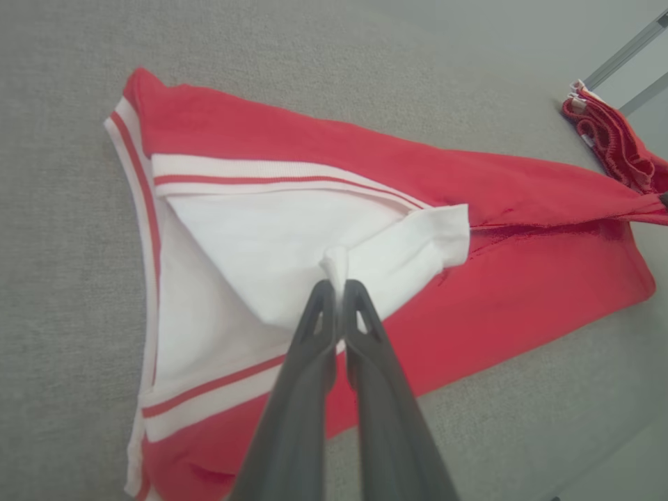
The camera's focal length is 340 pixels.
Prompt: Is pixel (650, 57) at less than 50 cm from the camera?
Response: No.

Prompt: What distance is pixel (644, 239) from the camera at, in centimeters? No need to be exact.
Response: 39 cm.

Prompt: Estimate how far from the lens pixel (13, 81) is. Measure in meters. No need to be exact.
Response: 0.16 m.

